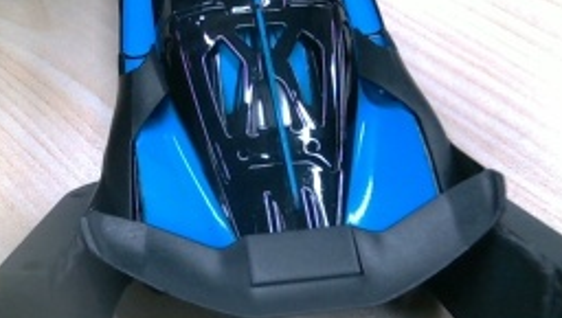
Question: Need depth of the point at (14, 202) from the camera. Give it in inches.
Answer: About 4.3 inches.

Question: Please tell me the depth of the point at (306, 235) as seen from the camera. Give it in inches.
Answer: 2.6 inches, roughly.

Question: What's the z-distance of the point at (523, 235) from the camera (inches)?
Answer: 2.8 inches from the camera.

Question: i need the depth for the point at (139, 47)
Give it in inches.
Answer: That's 3.6 inches.

